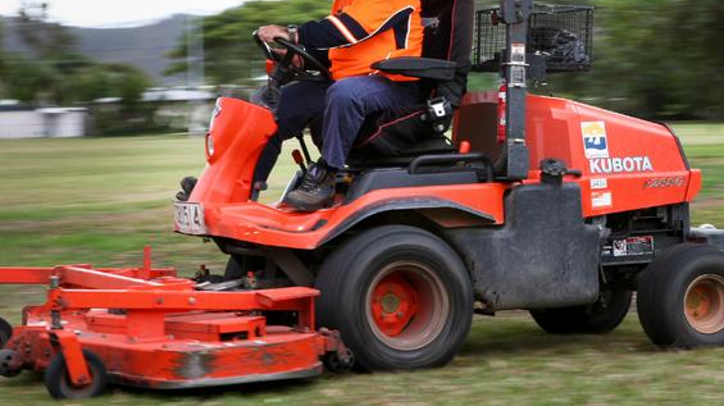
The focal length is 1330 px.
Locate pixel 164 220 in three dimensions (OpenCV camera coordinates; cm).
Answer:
(-204, 19, 1371)

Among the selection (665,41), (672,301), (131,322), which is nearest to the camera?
(131,322)

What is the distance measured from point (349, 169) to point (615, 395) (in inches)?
77.8

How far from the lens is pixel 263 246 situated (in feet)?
21.9

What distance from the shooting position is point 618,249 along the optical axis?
7.42 metres

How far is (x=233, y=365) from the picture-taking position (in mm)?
5859

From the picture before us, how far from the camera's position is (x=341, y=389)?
6042mm

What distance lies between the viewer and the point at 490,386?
20.1 feet

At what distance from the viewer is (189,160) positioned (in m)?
25.5

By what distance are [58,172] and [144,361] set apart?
59.8ft

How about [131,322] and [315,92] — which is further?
[315,92]

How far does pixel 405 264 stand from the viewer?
6510 mm

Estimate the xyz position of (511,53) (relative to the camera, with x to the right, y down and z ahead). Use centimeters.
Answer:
(78, -78, 689)

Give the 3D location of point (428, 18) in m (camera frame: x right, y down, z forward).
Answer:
(0.37, -1.01, 7.28)

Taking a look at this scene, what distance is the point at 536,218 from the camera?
22.7 feet

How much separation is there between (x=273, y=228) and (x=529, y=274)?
1.39m

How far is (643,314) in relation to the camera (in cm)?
721

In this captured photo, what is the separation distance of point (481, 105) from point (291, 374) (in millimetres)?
2085

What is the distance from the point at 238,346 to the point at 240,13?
3353 cm

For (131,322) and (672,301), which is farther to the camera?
(672,301)

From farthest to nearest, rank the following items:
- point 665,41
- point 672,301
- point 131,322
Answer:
1. point 665,41
2. point 672,301
3. point 131,322

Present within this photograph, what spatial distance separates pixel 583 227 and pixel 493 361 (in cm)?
86
